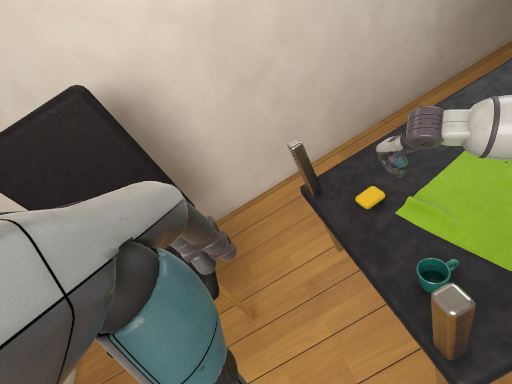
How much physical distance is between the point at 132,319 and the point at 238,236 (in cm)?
224.7

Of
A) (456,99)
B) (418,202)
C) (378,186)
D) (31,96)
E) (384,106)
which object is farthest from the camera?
(384,106)

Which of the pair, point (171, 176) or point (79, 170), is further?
point (171, 176)

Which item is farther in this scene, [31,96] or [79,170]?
[31,96]

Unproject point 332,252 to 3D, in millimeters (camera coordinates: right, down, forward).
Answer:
(522, 413, 1800)

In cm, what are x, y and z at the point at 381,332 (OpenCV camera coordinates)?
(65.2, 73.0, 137.0)

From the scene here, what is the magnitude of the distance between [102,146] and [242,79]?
1.072 m

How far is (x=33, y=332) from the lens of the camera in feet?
0.185

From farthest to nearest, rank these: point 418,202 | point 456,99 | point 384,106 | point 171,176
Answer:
point 384,106 → point 171,176 → point 456,99 → point 418,202

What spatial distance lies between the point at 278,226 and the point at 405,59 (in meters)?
1.764

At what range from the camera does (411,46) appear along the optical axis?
2.170 meters

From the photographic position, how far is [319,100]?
219.3 centimetres

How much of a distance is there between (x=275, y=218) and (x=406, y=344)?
1.231m

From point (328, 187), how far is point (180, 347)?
1064mm

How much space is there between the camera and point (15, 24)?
4.654ft

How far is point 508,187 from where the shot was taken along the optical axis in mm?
780

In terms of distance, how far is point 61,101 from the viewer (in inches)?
46.69

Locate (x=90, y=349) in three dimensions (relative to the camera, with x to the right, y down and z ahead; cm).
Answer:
(-137.0, 130.4, 218.2)

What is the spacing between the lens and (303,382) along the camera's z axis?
1374 mm

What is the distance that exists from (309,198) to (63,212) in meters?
1.071

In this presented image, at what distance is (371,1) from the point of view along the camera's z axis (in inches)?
74.29

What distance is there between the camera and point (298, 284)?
175.3 centimetres

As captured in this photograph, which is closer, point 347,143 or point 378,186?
point 378,186
